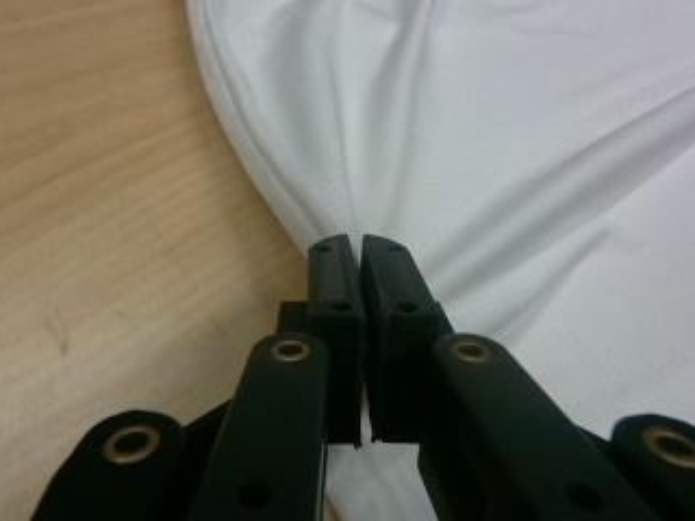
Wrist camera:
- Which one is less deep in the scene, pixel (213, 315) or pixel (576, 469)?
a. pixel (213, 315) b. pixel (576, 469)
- b. pixel (576, 469)
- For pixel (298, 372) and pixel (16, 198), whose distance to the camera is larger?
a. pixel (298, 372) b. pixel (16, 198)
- b. pixel (16, 198)
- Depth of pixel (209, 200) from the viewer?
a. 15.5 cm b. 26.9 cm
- a. 15.5 cm
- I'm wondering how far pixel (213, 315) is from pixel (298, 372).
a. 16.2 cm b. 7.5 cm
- b. 7.5 cm
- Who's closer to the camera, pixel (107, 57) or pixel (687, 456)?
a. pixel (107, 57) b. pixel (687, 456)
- b. pixel (687, 456)
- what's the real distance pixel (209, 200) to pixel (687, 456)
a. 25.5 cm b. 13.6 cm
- b. 13.6 cm
